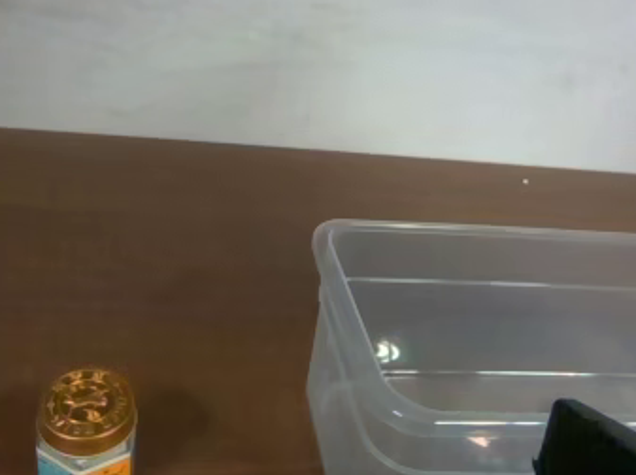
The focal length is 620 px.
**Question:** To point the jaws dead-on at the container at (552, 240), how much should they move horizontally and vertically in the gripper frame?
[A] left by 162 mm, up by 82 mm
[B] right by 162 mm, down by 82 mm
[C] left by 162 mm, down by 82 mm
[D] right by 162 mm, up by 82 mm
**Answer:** B

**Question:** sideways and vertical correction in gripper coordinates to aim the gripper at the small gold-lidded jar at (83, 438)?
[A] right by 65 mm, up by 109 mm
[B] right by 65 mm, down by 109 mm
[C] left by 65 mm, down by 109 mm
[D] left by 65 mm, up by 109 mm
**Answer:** C

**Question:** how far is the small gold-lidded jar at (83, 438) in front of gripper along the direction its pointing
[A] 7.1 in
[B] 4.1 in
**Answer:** B

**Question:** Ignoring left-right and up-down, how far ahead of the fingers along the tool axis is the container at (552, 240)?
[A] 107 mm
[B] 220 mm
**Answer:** B

